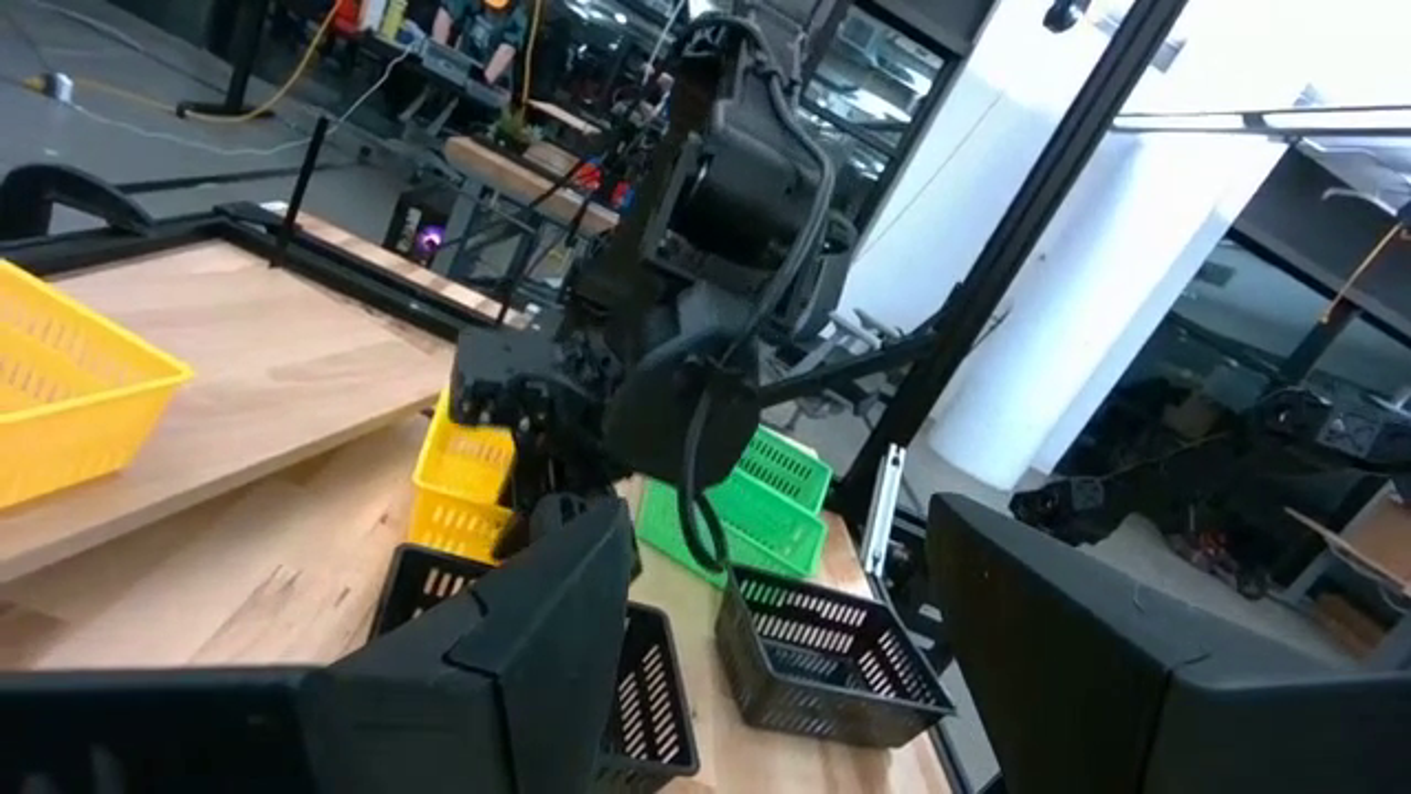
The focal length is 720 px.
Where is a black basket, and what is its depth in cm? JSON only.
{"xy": [845, 653], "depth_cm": 56.6}
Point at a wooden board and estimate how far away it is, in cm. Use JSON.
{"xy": [316, 371], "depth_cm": 48.5}
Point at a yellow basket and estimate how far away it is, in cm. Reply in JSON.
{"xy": [60, 362], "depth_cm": 32.7}
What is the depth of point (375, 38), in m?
3.301
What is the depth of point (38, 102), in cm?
272.0
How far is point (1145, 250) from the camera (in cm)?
345.4
